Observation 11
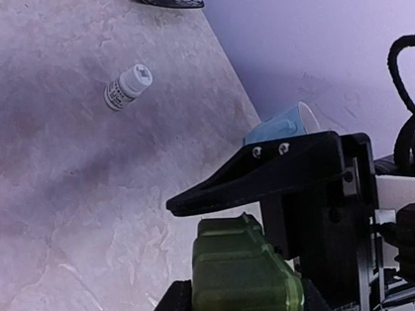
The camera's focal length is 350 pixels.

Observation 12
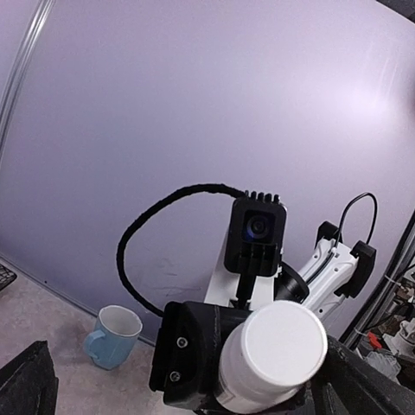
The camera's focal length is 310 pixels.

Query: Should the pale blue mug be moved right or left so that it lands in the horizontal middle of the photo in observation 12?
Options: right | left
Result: right
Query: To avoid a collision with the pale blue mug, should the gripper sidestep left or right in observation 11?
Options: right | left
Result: left
